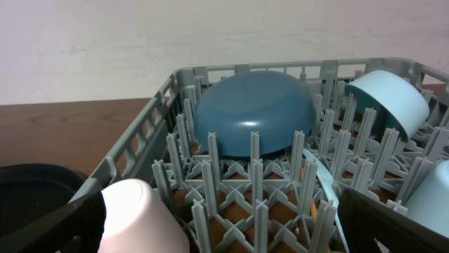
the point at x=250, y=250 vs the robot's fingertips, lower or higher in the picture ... Lower
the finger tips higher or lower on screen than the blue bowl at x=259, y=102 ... Lower
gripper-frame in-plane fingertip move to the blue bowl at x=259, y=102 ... Right by 5cm; down by 3cm
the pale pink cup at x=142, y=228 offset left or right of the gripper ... Left by 6cm
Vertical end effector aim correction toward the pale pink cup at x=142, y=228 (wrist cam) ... Down
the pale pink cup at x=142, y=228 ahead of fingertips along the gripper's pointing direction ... 5cm
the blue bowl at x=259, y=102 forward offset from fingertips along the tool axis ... 23cm
